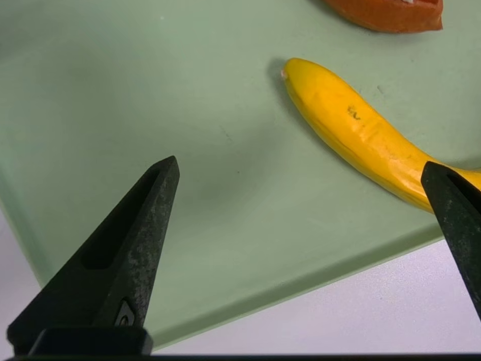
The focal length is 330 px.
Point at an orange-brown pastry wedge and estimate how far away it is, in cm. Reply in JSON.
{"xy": [386, 13], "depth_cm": 19.3}
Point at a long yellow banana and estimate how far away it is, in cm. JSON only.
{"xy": [371, 137], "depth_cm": 19.4}
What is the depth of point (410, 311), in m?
0.25
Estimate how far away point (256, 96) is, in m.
0.23
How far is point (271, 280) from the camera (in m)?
0.24
